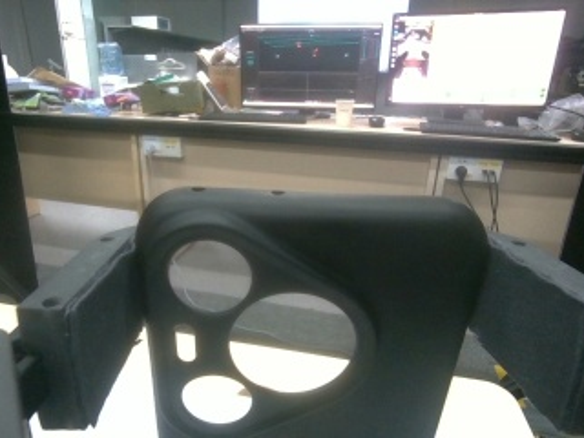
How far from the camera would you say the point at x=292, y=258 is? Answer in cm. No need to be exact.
8
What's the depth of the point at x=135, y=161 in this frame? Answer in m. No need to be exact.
1.63
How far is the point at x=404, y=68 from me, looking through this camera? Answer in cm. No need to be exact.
165
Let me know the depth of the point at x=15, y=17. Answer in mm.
4060
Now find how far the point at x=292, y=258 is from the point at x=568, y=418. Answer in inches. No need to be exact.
2
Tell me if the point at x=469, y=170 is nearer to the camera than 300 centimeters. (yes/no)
yes
